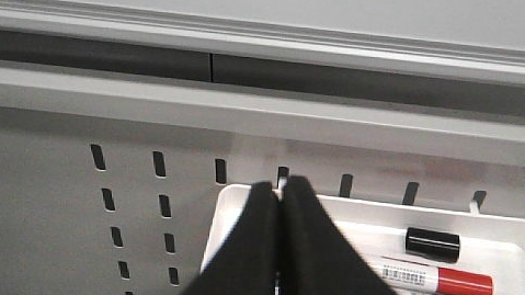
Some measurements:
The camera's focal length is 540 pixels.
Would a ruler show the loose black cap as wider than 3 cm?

nope

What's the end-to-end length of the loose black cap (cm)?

It's 3.4 cm long.

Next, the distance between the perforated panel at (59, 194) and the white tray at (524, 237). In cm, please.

Approximately 31.3 cm.

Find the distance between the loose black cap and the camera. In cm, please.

Approximately 34.2 cm.

